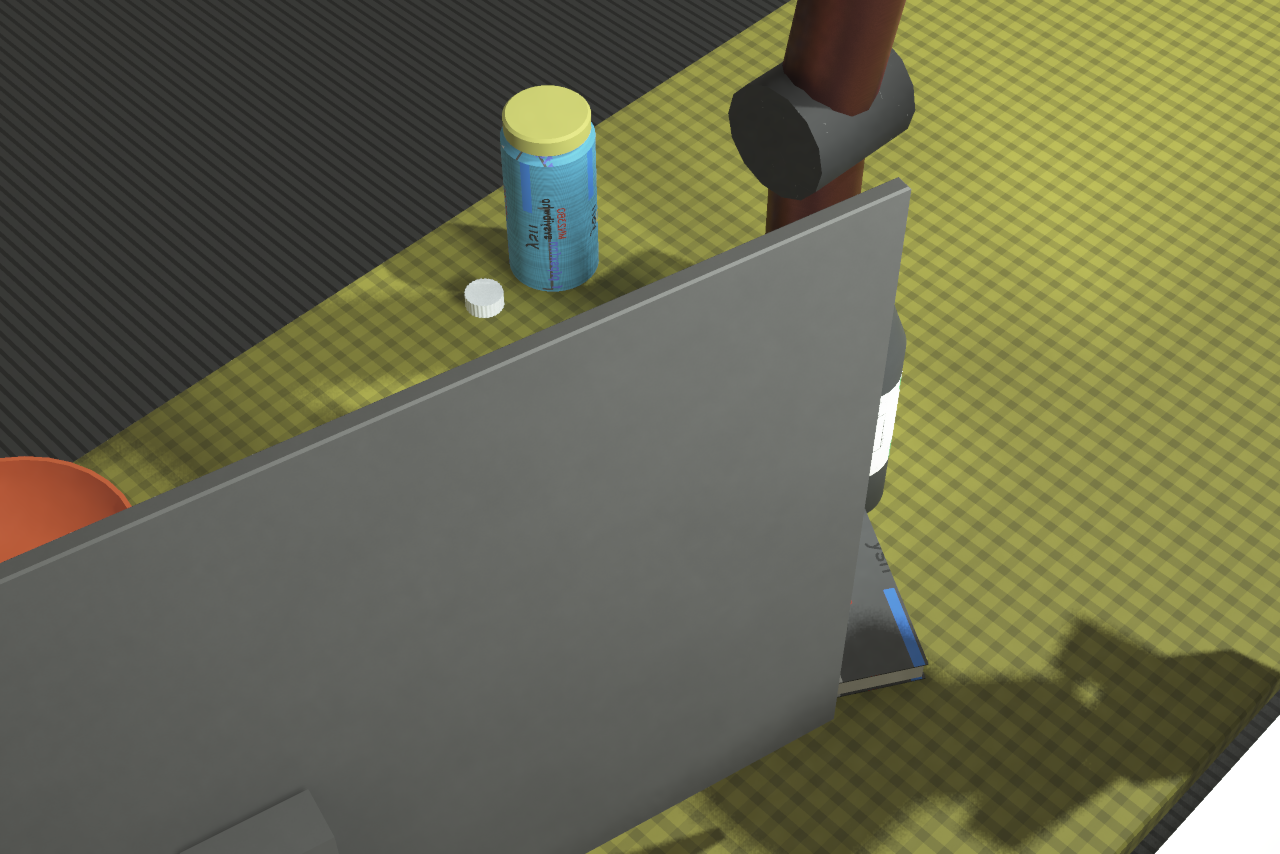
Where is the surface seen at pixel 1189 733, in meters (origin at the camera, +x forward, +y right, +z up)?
(1.076, 0.322, -0.180)

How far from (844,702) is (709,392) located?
0.435 m

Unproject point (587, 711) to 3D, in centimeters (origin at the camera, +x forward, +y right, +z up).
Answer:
(82.1, -2.3, -12.7)

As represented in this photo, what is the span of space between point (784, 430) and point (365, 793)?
0.231 m

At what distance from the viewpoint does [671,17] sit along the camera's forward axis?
3.034 metres

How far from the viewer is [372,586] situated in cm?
67.2

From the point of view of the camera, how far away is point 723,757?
3.046 ft

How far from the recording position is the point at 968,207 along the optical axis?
4.493ft

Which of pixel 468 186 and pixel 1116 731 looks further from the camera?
pixel 468 186

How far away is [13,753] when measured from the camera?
0.627 metres

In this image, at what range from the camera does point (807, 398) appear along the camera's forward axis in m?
0.744

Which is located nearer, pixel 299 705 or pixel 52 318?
pixel 299 705

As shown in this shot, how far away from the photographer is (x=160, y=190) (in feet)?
9.062

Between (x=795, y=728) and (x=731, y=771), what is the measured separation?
40 millimetres

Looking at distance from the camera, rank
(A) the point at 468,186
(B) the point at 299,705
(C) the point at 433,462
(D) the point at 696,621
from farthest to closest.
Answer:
(A) the point at 468,186
(D) the point at 696,621
(B) the point at 299,705
(C) the point at 433,462

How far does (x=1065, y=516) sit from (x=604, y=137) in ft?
1.569

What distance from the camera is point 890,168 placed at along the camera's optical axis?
55.04 inches

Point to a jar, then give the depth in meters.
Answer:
(550, 187), 1.230 meters
